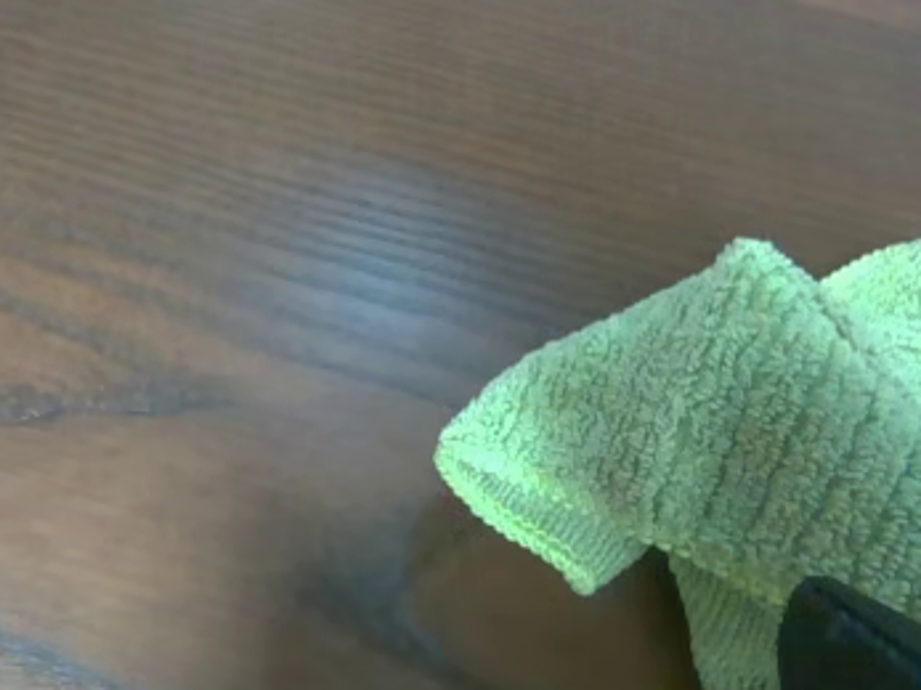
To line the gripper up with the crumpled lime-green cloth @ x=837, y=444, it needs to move 71 millimeters to the right.
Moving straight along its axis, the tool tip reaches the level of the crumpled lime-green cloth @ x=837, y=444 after 36 millimeters.
